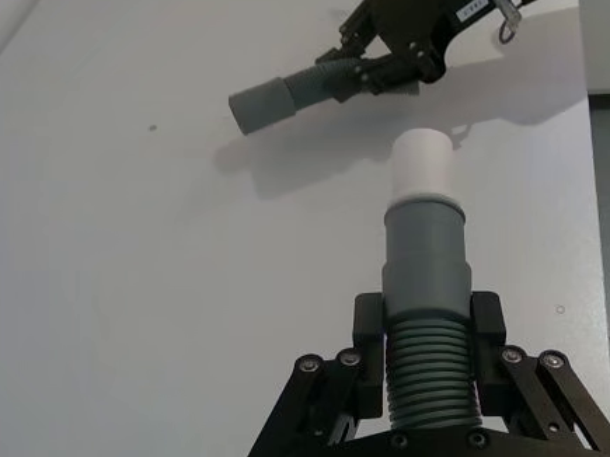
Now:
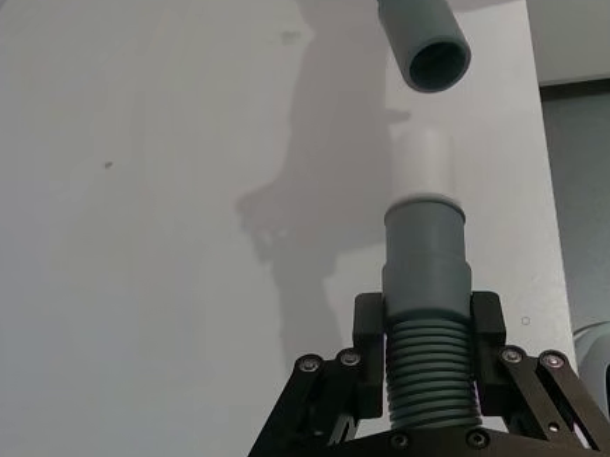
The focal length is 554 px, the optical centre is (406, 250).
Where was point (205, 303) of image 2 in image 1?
[240, 269]
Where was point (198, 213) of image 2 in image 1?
[238, 182]
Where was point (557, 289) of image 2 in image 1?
[590, 283]
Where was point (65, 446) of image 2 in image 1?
[96, 394]
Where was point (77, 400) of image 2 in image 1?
[111, 351]
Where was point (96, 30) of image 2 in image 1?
[150, 1]
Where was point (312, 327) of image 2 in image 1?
[343, 300]
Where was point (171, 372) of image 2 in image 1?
[203, 332]
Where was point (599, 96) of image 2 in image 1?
out of view
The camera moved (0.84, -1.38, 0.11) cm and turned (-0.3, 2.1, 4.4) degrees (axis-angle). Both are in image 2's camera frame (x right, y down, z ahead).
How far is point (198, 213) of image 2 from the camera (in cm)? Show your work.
In image 1: (238, 182)
Lens distortion: small
With the camera's turn undone = (238, 182) rotated by (0.3, -2.1, -4.4) degrees = (211, 192)
Parallax in y = 192 - 213 = -21 px
Pixels from centre = 192 - 250 = -58 px
Depth = (focal length * move down - pixels from centre * move ahead) / parallax = (554 * (-1.38) - (-58) * 0.11) / (-21) = (-764.52 - (-6.38)) / (-21) = -758.14 / (-21) = 36.1 cm
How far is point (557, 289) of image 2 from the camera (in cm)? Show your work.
In image 1: (590, 283)
Lens distortion: small
With the camera's turn undone = (590, 283) rotated by (0.3, -2.1, -4.4) degrees = (570, 266)
Parallax in y = 266 - 289 = -23 px
Pixels from centre = 266 - 250 = 16 px
Depth = (focal length * move down - pixels from centre * move ahead) / parallax = (554 * (-1.38) - 16 * 0.11) / (-23) = (-764.52 - 1.76) / (-23) = -766.28 / (-23) = 33.3 cm
